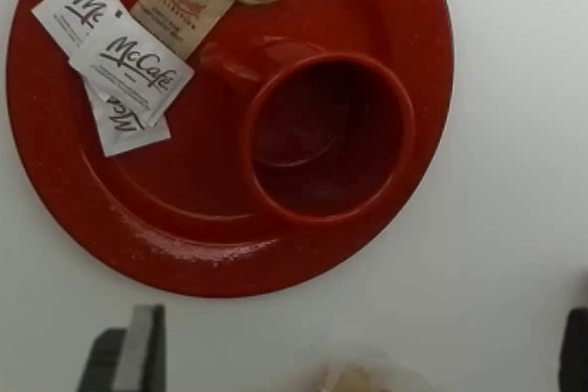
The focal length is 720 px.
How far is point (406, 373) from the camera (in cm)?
53.6
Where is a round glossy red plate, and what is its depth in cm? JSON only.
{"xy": [56, 170], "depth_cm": 42.4}
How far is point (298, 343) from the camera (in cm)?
51.3
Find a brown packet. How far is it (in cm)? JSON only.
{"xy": [180, 2], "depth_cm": 40.6}
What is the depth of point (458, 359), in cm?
53.9
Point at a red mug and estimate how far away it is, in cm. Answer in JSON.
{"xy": [326, 141], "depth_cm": 45.2}
